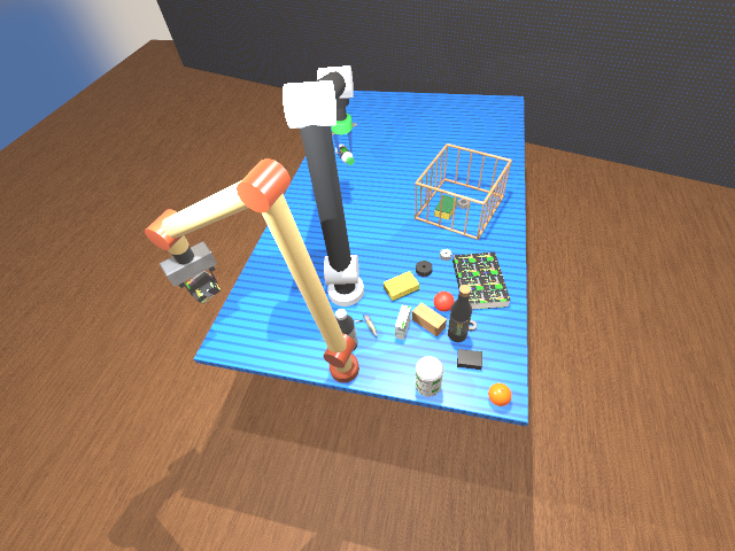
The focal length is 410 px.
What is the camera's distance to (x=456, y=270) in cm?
139.7

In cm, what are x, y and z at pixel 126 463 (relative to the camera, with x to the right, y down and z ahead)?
(-114.7, 89.5, 193.6)

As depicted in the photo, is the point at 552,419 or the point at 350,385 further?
the point at 552,419

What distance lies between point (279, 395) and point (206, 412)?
0.378 metres

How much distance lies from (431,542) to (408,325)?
3.247 feet

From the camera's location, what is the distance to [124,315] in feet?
8.246

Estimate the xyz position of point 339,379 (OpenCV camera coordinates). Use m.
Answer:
(-0.082, 0.301, 1.177)

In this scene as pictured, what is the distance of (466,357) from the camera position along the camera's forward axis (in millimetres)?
1191

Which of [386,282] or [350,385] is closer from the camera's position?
[350,385]

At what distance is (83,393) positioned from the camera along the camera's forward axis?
219.2cm

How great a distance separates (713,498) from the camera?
165.6cm

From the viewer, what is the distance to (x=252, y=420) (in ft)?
6.627

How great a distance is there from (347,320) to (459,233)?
2.050 ft

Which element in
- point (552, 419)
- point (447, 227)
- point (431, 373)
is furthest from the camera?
point (552, 419)

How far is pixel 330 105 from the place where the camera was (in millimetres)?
862

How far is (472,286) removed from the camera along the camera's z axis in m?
1.340

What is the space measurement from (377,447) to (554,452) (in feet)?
2.600

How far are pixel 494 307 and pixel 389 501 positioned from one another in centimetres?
101.6

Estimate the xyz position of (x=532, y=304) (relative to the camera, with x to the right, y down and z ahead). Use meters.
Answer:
(0.943, 0.168, 2.323)

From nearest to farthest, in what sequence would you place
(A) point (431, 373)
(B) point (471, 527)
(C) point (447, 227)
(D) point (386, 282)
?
1. (A) point (431, 373)
2. (D) point (386, 282)
3. (C) point (447, 227)
4. (B) point (471, 527)

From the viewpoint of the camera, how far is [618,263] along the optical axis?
2463 mm

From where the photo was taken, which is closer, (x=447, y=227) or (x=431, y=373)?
(x=431, y=373)

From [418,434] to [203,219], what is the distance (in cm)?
149.7
